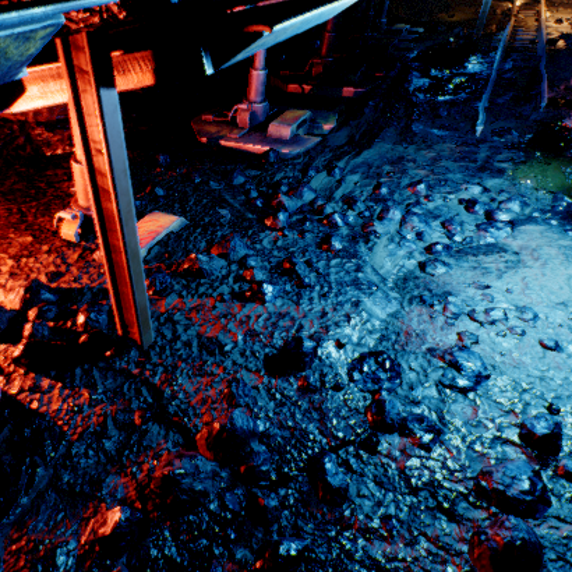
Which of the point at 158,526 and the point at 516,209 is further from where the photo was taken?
the point at 516,209

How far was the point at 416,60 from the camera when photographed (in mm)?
10397

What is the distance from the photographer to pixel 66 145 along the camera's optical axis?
564 centimetres

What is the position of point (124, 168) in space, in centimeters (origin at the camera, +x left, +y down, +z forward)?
(84, -62, 222)

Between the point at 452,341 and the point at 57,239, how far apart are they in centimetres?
349

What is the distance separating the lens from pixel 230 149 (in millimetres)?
5932

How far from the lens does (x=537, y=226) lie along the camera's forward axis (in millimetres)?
4584

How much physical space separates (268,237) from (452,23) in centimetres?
1399

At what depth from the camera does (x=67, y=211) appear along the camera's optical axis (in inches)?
155

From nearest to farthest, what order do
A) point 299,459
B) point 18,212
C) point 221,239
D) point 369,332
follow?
point 299,459 < point 369,332 < point 221,239 < point 18,212

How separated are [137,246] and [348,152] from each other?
4138mm

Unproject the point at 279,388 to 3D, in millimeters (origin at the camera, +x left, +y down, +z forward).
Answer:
(48, 638, 2939)

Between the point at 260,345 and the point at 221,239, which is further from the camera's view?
the point at 221,239

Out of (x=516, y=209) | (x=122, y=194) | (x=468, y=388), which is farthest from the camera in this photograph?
(x=516, y=209)

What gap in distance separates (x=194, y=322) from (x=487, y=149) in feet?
16.2

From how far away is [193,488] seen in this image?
2380 millimetres

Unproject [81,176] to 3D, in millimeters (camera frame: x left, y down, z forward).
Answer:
(1807, -970, 3742)

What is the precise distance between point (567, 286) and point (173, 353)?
3167 mm

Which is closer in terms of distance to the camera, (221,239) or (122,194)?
(122,194)

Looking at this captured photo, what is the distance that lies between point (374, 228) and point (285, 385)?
213 centimetres

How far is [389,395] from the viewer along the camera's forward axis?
299 centimetres

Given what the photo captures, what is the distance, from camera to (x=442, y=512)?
2.46 m

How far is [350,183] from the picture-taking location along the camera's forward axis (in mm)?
5388
